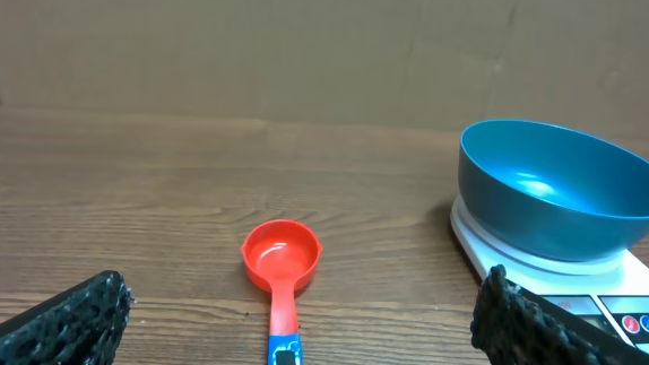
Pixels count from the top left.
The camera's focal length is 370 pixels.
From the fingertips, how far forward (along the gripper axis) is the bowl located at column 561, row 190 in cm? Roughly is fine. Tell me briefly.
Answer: 26 cm along the approach axis.
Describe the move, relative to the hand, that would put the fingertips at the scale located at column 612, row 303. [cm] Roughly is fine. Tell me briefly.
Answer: Approximately 24 cm right, 16 cm down and 14 cm forward.
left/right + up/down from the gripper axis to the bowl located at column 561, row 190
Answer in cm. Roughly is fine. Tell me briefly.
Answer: Move the gripper 27 cm right and 12 cm down.
